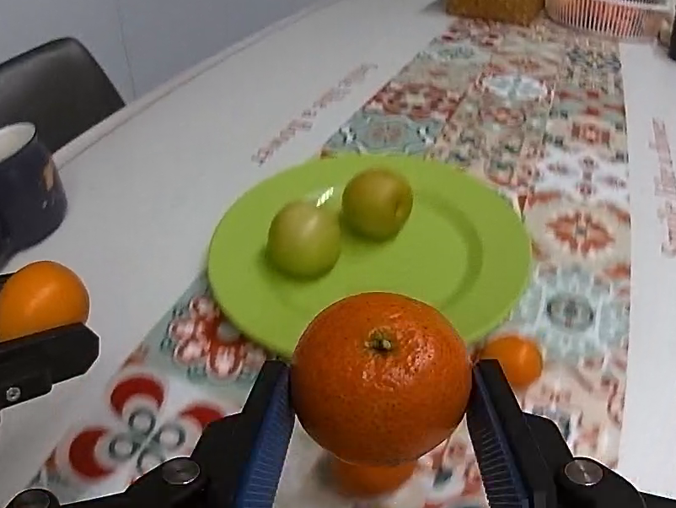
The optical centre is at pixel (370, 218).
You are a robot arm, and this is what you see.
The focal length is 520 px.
Relative to the camera, what is the 3D location of the dark blue mug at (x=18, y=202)? Give three values in cm along the axes x right, y down, z forward.
[-29.6, -2.5, 35.2]
